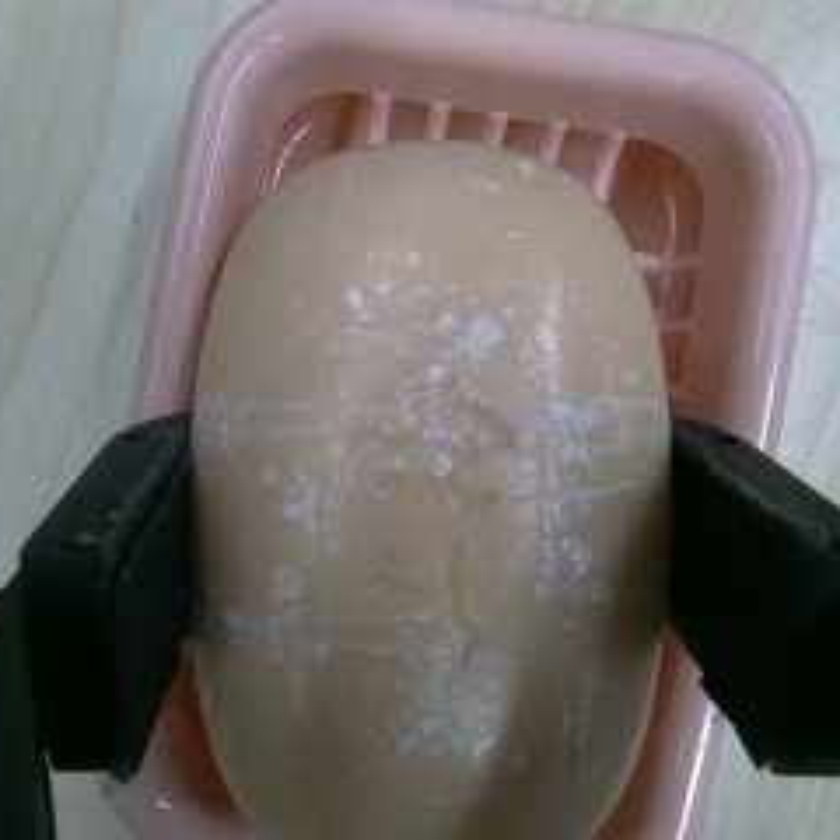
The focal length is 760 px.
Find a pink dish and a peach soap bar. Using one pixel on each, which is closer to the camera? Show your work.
Pink dish: at (768, 208), depth ≈ 10.1 cm
Peach soap bar: at (432, 474), depth ≈ 7.4 cm
Depths: 7.4 < 10.1
Answer: peach soap bar
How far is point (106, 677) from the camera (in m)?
0.068
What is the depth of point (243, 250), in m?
0.090
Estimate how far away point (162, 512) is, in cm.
7.8
